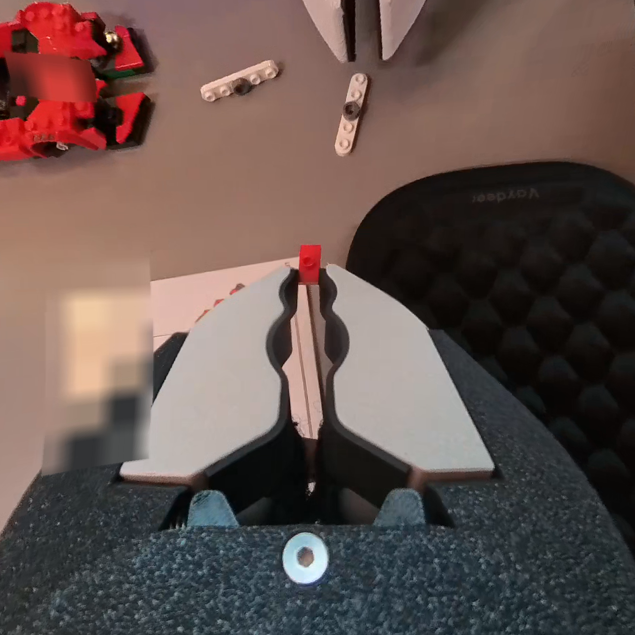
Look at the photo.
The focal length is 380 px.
the black quilted cushion at (539,332) observed depth - 0.143 m.
closest to lens, the instruction sheet at (197,296) or the small red brick at (309,256) - The small red brick.
lens-to-black pin at (351,113) distance - 0.172 m.
depth reading for the spot at (376,201) - 0.171 m.
straight-line distance the spot at (376,201) to the spot at (192,16) - 0.142 m.
the spot at (222,166) camera range - 0.182 m.
